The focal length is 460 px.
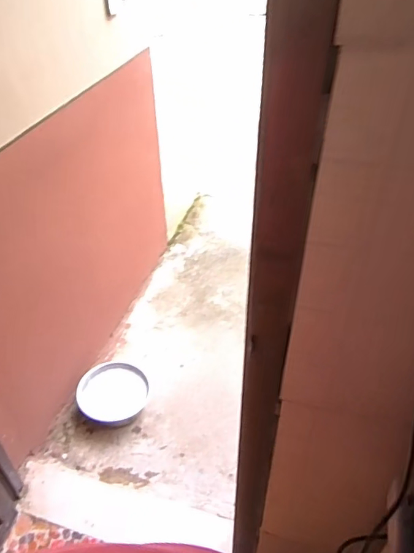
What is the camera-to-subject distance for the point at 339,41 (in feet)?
1.171

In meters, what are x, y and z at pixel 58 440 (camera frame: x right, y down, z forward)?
(-0.529, 0.586, 1.595)

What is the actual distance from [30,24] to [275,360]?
1.121 meters

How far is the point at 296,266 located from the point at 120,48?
1.474 metres

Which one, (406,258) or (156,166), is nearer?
(406,258)

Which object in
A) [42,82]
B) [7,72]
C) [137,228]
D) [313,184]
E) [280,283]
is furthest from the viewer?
[137,228]

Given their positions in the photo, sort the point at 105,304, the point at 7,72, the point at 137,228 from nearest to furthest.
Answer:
1. the point at 7,72
2. the point at 105,304
3. the point at 137,228

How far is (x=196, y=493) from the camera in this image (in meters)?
1.479

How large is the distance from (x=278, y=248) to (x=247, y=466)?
50.5 cm

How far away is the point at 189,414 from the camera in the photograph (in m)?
1.710

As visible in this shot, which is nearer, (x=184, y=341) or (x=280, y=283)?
(x=280, y=283)

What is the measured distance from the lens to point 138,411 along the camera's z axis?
5.455ft

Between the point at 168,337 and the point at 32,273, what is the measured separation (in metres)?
0.754

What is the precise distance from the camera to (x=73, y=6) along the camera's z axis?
1344 millimetres

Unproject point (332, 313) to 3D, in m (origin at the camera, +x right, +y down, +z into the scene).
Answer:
(0.140, 0.042, 0.522)

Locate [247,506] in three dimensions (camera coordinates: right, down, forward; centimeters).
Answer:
(7.9, 45.4, 90.6)

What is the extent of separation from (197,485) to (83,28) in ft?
4.949

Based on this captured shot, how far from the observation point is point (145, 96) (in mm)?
1912

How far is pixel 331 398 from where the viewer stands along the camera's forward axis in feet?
1.955

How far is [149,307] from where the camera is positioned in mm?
2141

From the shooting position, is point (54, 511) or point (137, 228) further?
point (137, 228)

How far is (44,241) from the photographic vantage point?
1.476 metres

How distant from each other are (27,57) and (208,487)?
1.397 m
